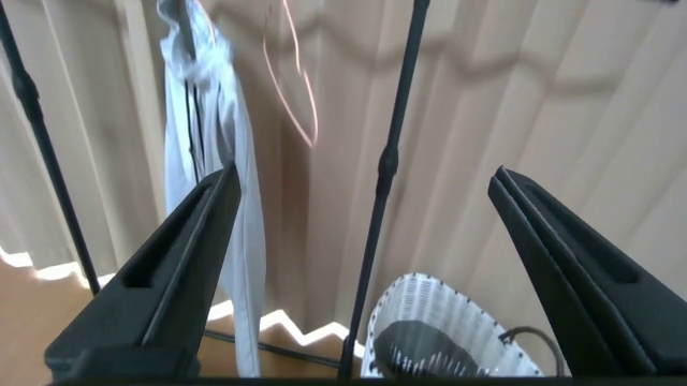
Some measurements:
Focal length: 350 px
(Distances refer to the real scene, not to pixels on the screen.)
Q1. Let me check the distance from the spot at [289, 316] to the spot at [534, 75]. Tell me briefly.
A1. 99.8 cm or so.

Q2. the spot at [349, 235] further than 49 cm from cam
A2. Yes

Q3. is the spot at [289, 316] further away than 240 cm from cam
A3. No

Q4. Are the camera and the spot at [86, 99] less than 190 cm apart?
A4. Yes

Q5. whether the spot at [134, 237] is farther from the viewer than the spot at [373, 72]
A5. Yes

